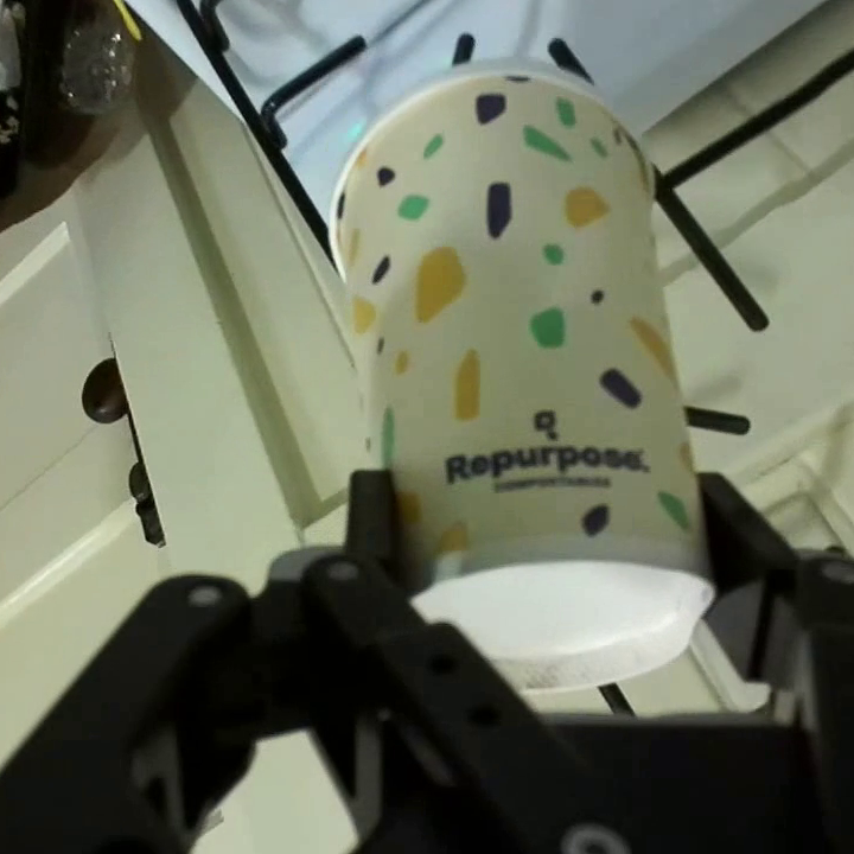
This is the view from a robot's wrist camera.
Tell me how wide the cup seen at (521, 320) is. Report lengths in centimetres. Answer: About 6.0cm.
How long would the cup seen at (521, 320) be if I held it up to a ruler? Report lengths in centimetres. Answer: About 13.4cm.
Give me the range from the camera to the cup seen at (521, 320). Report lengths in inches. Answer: About 6.3in.
